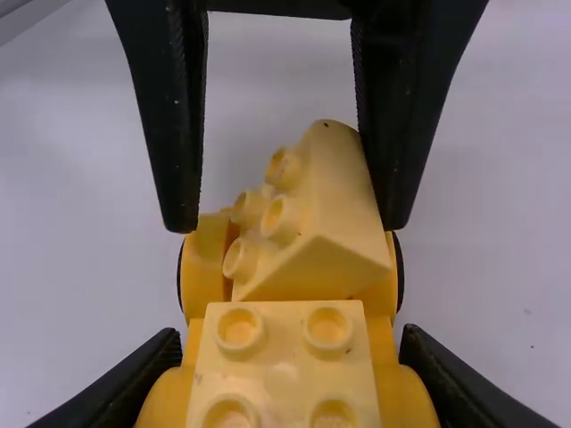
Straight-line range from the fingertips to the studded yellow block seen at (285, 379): 4 centimeters.
